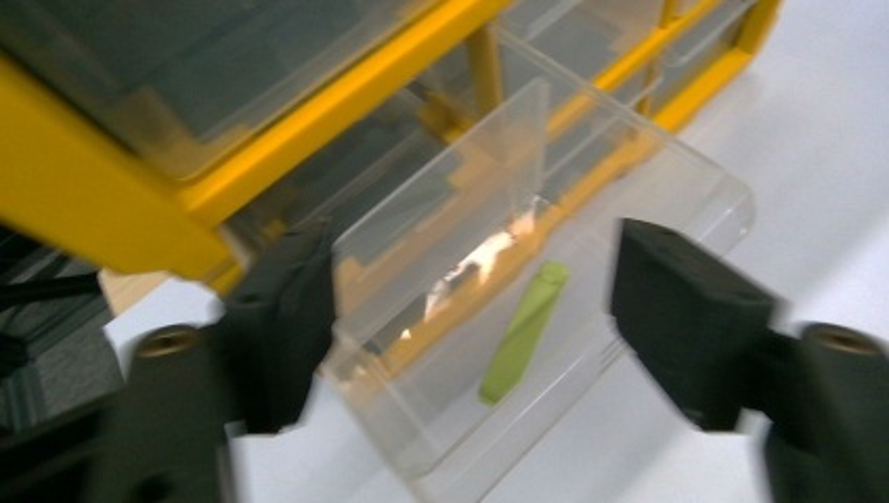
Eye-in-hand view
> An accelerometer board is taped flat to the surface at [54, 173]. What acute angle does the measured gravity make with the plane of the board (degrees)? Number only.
7
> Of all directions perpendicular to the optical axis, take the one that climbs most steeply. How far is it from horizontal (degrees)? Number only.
29
